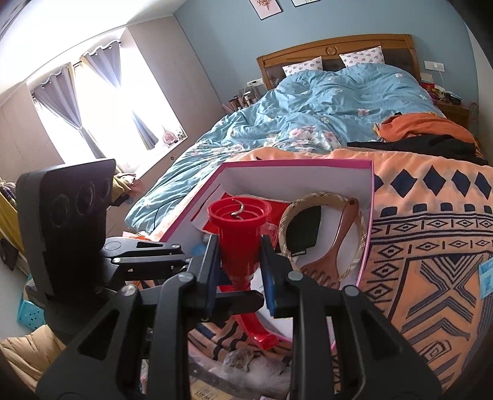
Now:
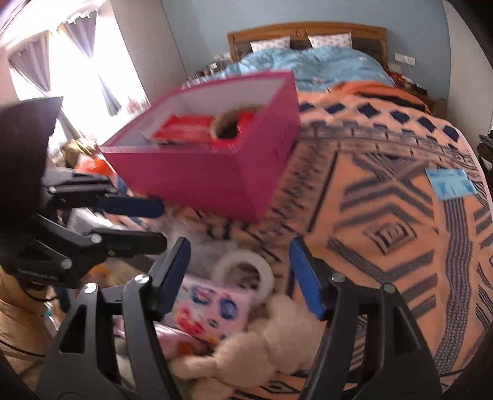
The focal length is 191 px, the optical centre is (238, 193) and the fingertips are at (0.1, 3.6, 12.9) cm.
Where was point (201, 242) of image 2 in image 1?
[275, 374]
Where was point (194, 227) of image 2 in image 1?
[271, 359]
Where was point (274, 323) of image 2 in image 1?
out of view
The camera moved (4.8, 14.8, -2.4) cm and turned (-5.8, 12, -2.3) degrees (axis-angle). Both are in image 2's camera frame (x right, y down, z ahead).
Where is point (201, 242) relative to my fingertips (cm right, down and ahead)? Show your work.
In image 1: (275, 374)
Lens distortion: too large to triangulate
Depth by eye ~ 19.7 cm
Right of the camera ~ -4.0 cm
Down from the camera ~ 5.3 cm
From the fingertips = (right, down, depth) - fingertips = (-4.0, 5.3, 19.7) - (0.1, 3.6, 12.9) = (-4.1, 1.7, 6.8) cm
Would the fingertips close on that exact spot? no
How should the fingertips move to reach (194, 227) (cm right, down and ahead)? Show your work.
In image 1: (271, 359)
Lens distortion: too large to triangulate
Depth by eye ~ 20.9 cm
Right of the camera ~ -5.0 cm
Down from the camera ~ 3.9 cm
From the fingertips = (right, down, depth) - fingertips = (-5.0, 3.9, 20.9) - (0.1, 3.6, 12.9) = (-5.1, 0.3, 8.0) cm
Would the fingertips close on that exact spot? no
